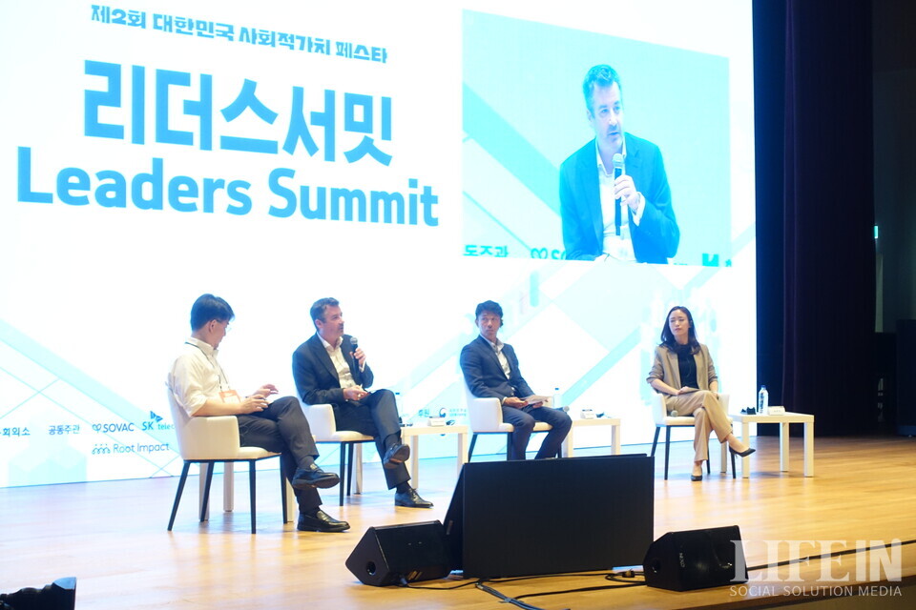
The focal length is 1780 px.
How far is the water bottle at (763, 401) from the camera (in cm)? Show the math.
Opposite edges: (762, 385), (762, 414)
Actual size ≈ 22.1 cm
Apparent size = 414 - 385 = 29 px
Distance from the camera = focal length · actual size / apparent size = 1780 · 22.1 / 29 = 1356.5 cm
